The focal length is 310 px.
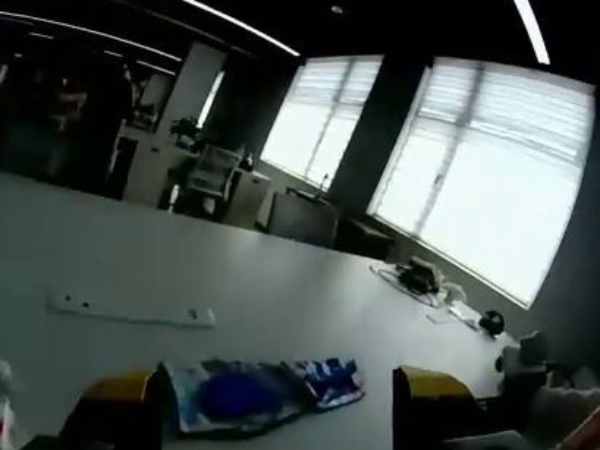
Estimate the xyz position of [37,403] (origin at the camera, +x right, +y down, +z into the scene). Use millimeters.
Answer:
(-275, 189, 196)

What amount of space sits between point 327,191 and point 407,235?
114.9 cm

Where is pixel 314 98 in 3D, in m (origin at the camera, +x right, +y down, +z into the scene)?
(0.221, -1.740, 4.041)

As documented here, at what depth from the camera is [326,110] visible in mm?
3804

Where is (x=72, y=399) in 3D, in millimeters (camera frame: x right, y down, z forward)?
(-249, 193, 233)

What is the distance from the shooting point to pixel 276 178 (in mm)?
4245

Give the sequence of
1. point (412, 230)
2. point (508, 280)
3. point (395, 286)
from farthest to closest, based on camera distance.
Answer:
point (412, 230)
point (508, 280)
point (395, 286)

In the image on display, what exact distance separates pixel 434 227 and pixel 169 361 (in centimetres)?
241.3

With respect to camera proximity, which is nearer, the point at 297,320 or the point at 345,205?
the point at 297,320

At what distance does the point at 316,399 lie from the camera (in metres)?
0.407

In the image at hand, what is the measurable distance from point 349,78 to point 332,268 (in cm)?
320.3

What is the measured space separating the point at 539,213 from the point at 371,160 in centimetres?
170.9

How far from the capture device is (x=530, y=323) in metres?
1.604

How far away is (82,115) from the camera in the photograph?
202.3 centimetres

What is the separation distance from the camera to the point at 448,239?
7.542 feet

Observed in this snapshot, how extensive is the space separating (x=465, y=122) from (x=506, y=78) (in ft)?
1.991

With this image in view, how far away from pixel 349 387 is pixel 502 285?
195.5cm

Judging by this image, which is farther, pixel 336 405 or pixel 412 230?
pixel 412 230

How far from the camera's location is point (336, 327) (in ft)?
2.353

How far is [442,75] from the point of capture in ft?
8.460

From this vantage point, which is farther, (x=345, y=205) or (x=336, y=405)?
(x=345, y=205)

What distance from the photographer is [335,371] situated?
1.649 ft

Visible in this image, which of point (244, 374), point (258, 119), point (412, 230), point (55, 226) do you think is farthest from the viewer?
point (258, 119)
